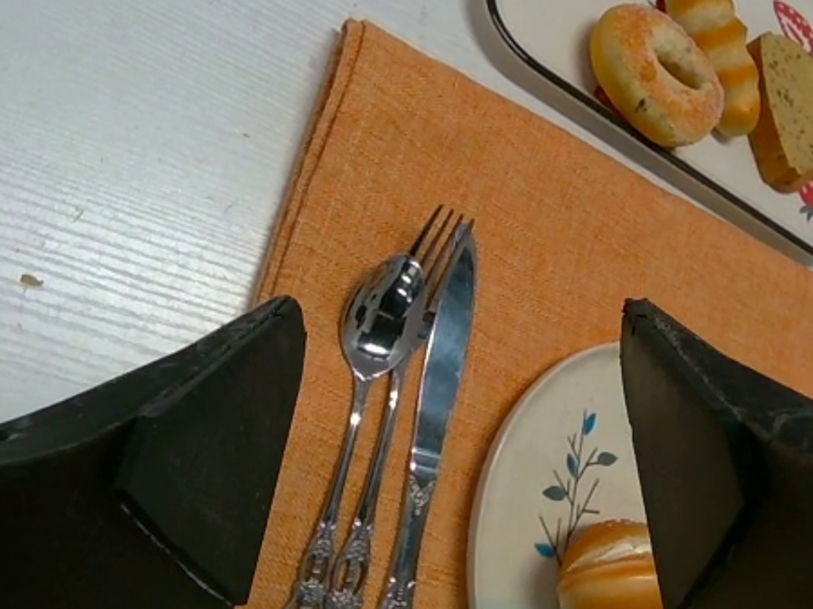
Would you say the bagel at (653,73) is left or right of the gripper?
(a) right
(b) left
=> a
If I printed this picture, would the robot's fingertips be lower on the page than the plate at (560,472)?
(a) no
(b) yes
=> a
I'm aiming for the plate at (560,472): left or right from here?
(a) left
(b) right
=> b
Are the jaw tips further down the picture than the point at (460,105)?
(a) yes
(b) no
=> a
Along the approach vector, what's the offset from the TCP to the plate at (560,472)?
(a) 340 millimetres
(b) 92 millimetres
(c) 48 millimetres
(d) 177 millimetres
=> c
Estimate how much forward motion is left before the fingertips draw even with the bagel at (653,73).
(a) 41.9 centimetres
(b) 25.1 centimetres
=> b
